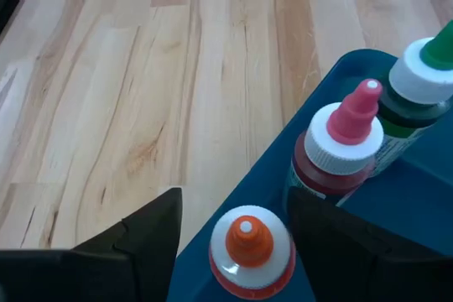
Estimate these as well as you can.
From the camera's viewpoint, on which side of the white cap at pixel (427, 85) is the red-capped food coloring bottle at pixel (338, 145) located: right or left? left
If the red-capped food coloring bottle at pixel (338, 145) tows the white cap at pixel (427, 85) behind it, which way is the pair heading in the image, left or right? left
